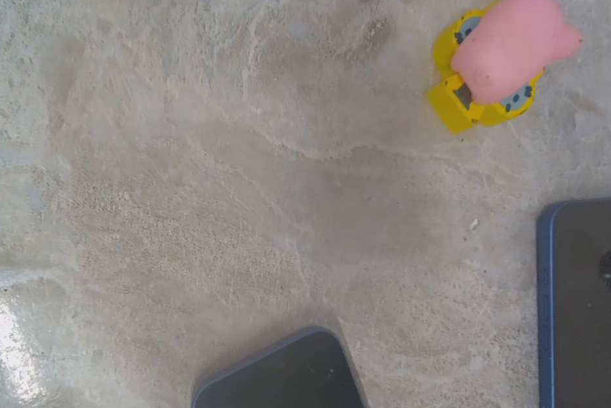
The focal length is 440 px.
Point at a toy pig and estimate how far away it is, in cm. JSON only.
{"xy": [524, 38], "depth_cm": 16.7}
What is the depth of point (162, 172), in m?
0.182
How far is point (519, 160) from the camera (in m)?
0.211
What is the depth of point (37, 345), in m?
0.174
